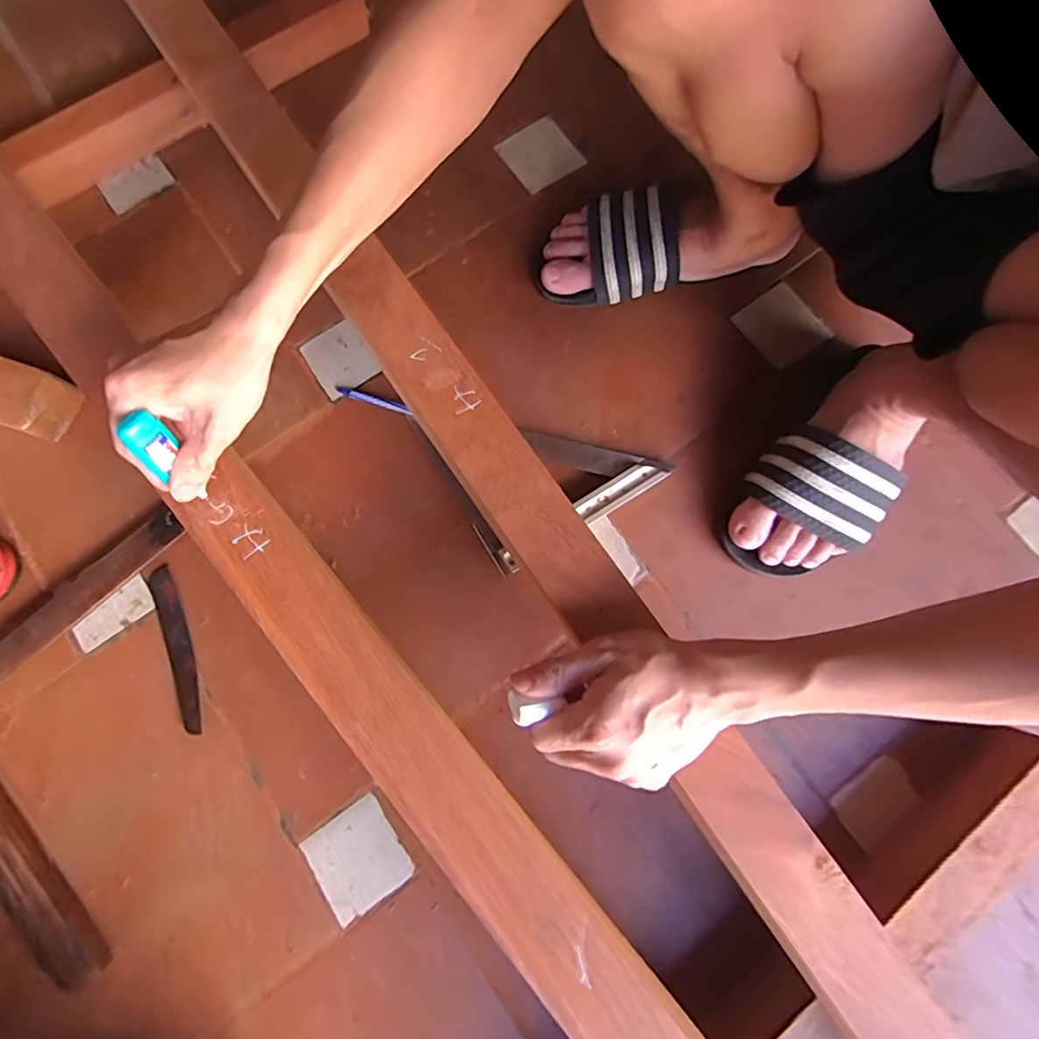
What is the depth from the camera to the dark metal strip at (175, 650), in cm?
48.8
